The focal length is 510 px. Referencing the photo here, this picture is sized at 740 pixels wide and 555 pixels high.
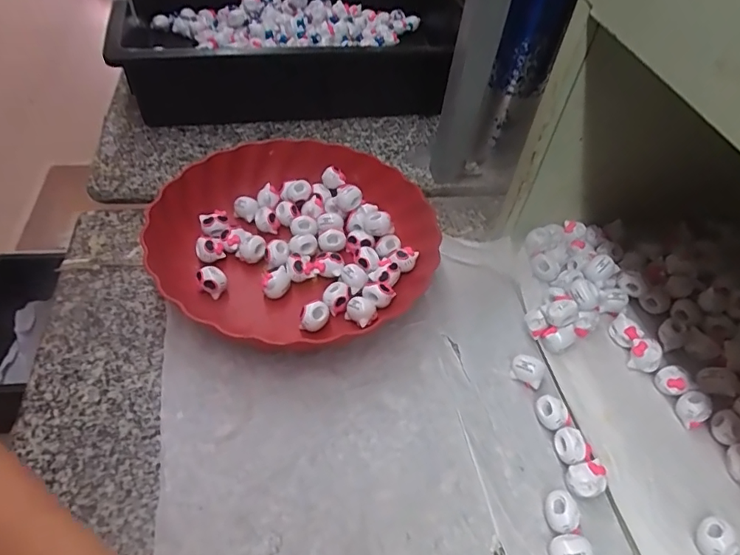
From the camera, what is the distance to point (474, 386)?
402mm

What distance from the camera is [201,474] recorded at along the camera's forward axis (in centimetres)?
33.6

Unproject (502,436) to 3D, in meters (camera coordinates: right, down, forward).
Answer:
(0.099, 0.118, 0.375)

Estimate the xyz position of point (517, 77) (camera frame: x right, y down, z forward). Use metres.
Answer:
(0.151, -0.205, 0.517)

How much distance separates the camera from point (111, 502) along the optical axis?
0.321 meters

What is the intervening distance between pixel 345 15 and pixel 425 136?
0.807 feet

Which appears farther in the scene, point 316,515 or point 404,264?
point 404,264

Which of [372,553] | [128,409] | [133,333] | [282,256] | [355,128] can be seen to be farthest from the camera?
[355,128]

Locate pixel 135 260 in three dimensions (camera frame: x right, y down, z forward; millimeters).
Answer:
(-212, -15, 457)

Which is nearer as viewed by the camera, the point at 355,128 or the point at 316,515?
the point at 316,515

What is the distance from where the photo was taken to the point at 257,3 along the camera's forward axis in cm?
75.3

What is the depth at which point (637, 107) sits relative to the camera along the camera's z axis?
424mm

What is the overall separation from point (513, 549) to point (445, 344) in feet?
0.516

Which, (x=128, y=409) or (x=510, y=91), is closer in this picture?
(x=128, y=409)

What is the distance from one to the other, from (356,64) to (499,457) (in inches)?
17.76

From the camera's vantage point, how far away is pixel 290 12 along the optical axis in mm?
735

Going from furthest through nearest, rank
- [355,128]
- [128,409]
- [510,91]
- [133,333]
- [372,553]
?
[355,128], [510,91], [133,333], [128,409], [372,553]

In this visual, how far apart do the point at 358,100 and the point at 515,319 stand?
35.8 cm

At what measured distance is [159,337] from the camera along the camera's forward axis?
0.406 m

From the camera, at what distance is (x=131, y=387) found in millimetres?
374

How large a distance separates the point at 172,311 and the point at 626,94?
0.412 metres

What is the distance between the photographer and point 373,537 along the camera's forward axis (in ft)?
1.048

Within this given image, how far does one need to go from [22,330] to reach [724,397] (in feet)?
4.683
